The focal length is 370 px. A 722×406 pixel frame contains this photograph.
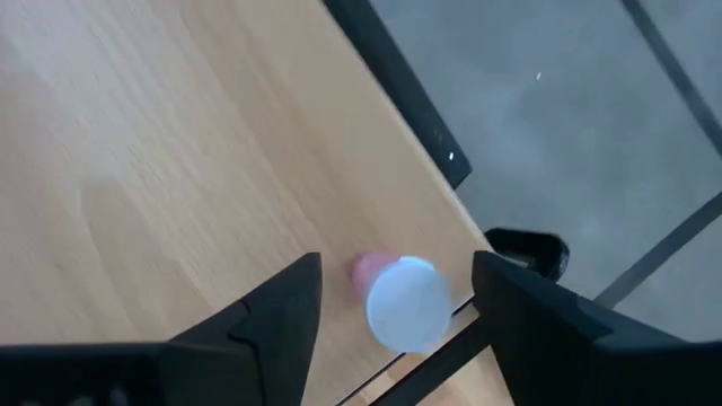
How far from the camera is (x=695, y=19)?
138.7 cm

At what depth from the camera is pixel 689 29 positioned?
1.383 m

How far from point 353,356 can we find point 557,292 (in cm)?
11.1

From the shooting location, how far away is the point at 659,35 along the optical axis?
1.361 meters

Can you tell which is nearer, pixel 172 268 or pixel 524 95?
pixel 172 268

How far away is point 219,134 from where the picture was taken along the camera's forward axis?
0.159m

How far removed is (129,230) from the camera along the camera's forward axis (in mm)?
152

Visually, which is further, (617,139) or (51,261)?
(617,139)

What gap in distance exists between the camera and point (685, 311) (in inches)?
53.15

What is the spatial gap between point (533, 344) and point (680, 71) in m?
1.813

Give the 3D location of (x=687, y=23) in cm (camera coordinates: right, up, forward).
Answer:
(121.3, 68.9, 138.2)

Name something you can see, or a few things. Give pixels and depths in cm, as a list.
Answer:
- pink bottle (397, 296): 10.5 cm

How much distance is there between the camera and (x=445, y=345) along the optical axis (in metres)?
0.142

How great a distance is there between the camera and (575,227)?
1.290 meters

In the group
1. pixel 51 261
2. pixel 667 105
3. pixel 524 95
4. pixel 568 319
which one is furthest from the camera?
pixel 667 105

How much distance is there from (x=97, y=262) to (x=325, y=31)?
140 mm

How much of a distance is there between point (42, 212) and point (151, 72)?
0.237ft

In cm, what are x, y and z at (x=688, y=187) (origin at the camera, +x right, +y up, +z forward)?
(120.8, 6.1, 136.7)
